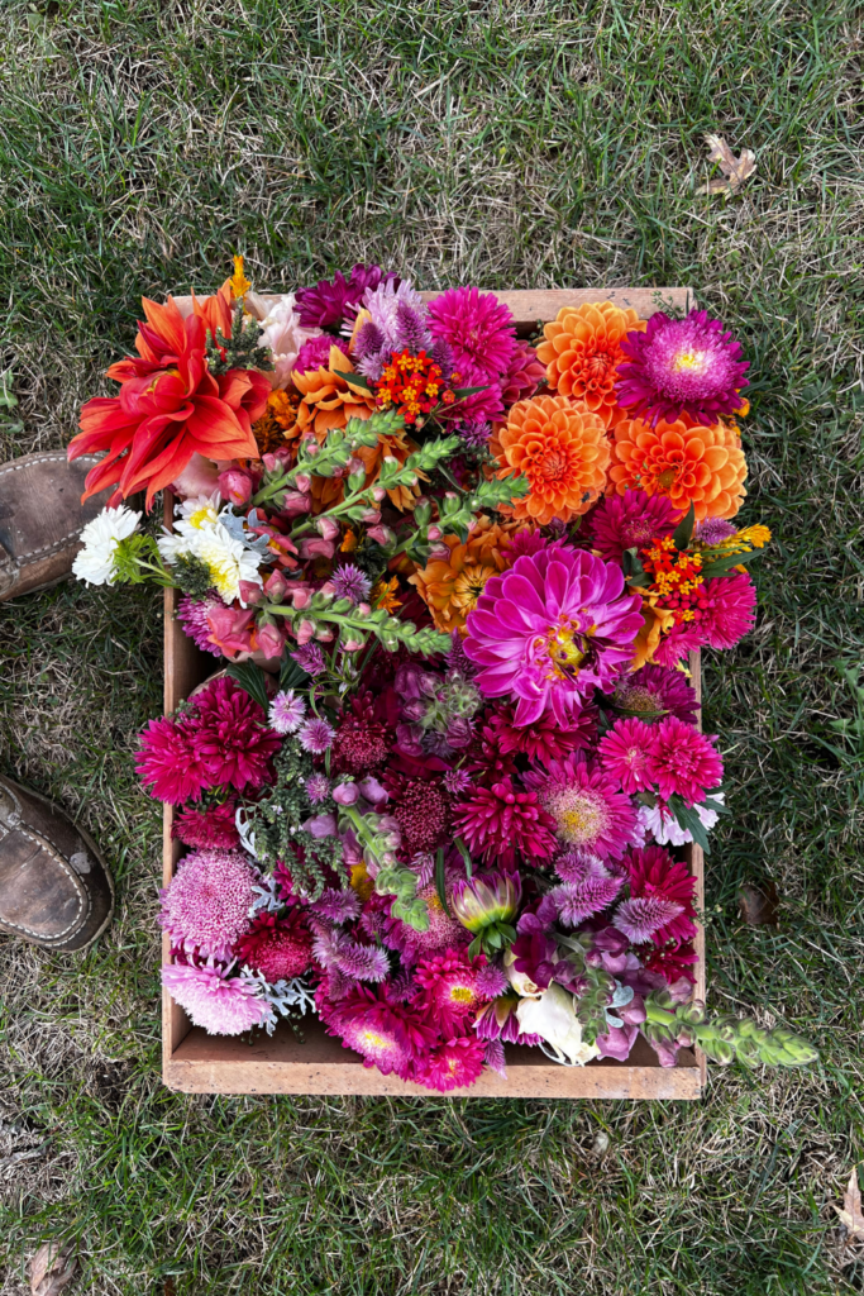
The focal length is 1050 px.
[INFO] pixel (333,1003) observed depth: 62 cm.
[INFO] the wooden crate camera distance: 69 cm.
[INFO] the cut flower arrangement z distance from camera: 63 cm.
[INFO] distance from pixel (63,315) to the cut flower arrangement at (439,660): 48 cm.
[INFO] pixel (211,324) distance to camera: 58 cm.
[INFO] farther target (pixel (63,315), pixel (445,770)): Pixel (63,315).
